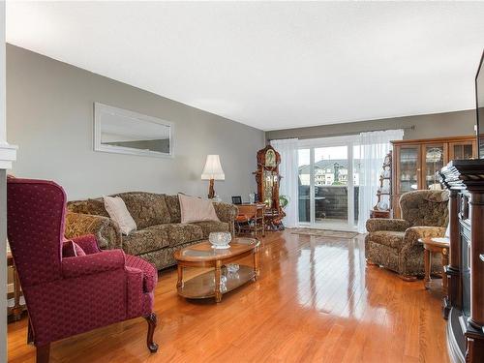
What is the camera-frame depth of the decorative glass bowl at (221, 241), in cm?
285.5
